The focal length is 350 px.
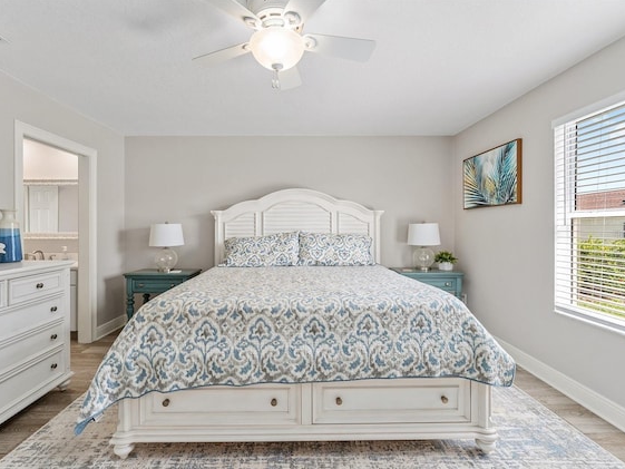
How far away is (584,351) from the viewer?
2540 mm

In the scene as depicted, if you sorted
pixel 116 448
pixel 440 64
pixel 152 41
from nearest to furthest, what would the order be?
pixel 116 448
pixel 152 41
pixel 440 64

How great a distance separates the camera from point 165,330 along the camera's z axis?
73.3 inches

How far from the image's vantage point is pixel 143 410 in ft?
6.06

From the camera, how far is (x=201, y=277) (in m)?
2.83

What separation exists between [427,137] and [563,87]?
1.86 m

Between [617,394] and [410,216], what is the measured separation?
2.66 meters

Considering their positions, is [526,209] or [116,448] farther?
[526,209]

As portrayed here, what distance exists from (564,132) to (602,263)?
1019 millimetres

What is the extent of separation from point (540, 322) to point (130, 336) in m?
3.07

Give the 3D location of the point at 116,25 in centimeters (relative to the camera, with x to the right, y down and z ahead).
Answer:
(-113, -121, 199)

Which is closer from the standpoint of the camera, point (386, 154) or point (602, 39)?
point (602, 39)

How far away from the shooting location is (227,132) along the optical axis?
4.24 meters

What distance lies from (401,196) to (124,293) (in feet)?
12.1

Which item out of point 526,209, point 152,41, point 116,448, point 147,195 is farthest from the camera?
point 147,195

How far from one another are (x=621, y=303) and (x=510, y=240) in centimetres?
113

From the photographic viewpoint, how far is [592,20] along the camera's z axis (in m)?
2.07

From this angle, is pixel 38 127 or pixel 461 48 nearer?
pixel 461 48

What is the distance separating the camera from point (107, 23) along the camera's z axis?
1.98 metres

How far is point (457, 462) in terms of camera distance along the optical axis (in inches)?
74.2

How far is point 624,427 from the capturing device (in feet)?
7.20

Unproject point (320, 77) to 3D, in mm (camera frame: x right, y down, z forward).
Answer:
(56, -1225, 2762)

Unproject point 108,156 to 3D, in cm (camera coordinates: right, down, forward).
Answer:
(-238, -91, 403)
